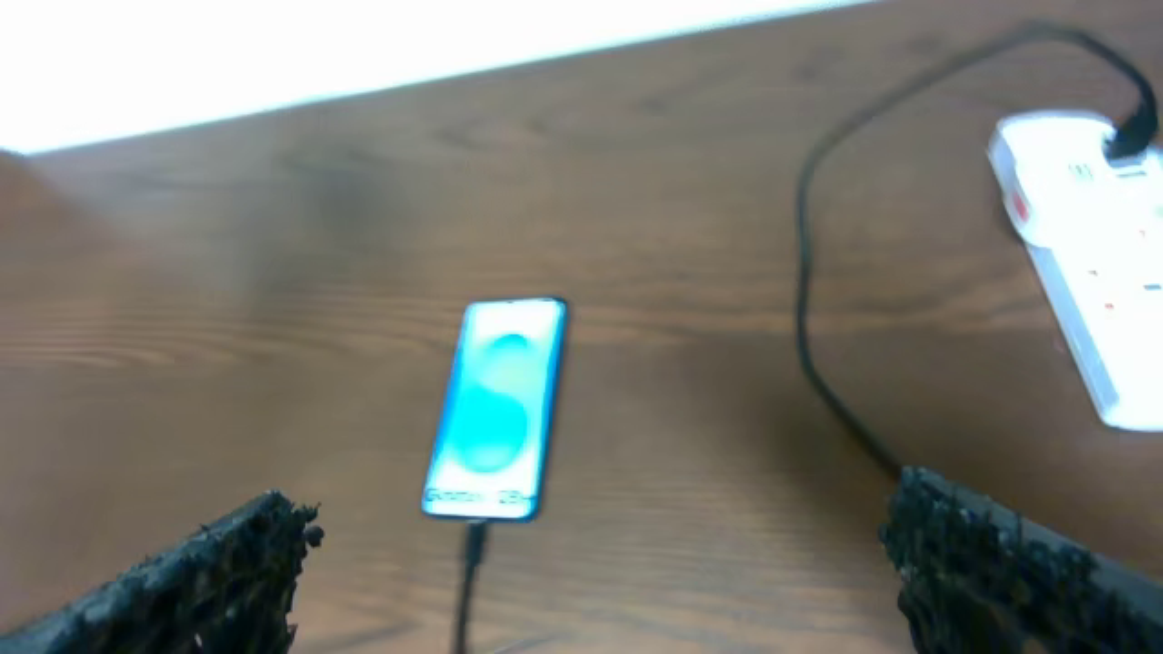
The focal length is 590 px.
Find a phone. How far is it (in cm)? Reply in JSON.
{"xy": [486, 469], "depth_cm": 37.1}
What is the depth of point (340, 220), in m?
0.563
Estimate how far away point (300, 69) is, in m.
0.636
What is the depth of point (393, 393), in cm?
43.5
